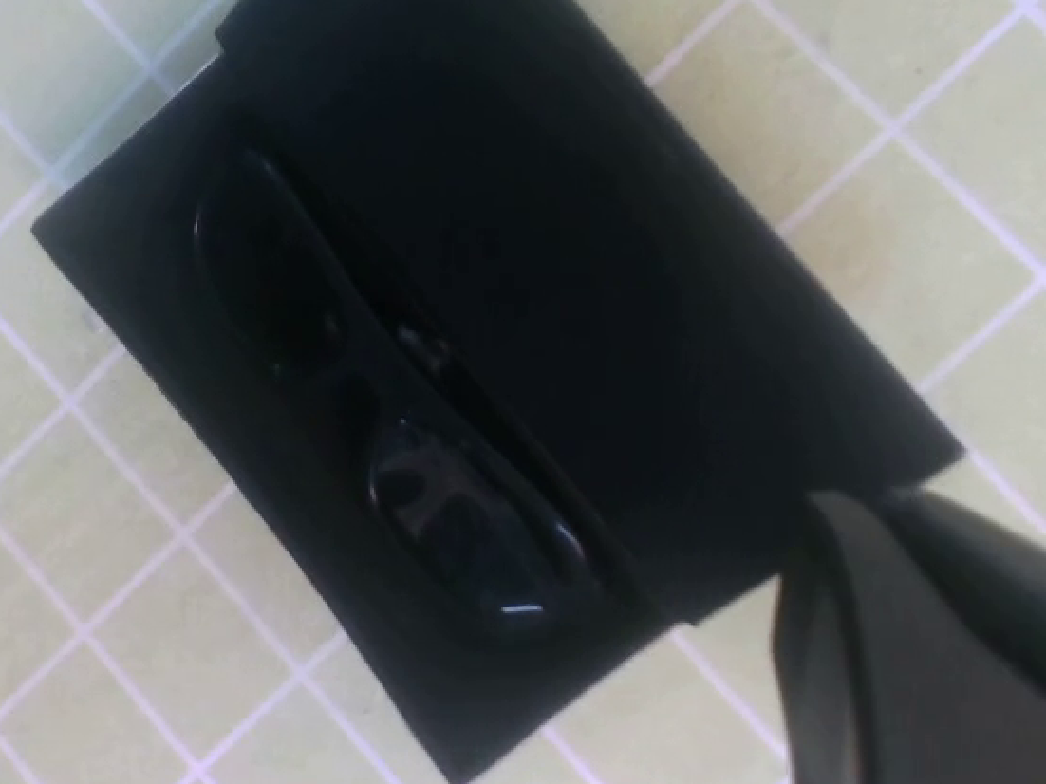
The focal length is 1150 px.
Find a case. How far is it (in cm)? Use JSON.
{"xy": [650, 314], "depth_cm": 23.0}
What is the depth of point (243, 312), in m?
0.27
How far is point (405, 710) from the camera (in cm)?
25.6
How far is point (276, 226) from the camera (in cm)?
26.4
